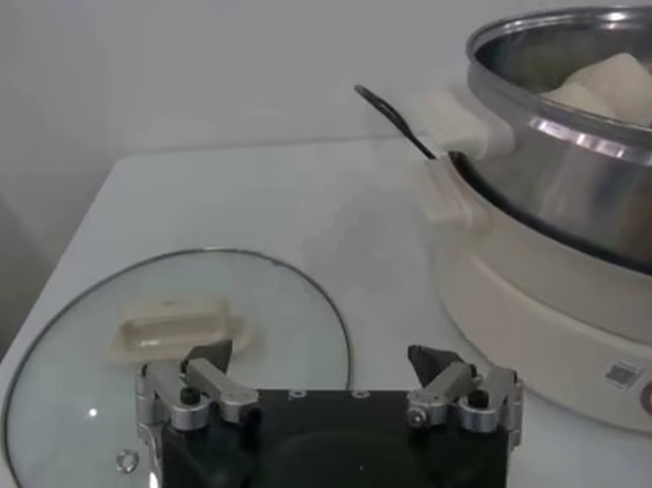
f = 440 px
How far is point column 77, row 127 from where the picture was taken (centimetres)? 60.2
Compared with point column 290, row 344, is point column 104, row 66 closer to the camera? nope
is the camera less than 88 centimeters away from point column 311, row 364 yep
Estimate how far from the lens point column 124, row 19 is. [centimetres] 53.0
Point column 642, row 90 is how far from the camera (centimetres)? 35.0
Please tell me the depth of point column 118, row 218 as seen from the camera. [centimetres] 51.7
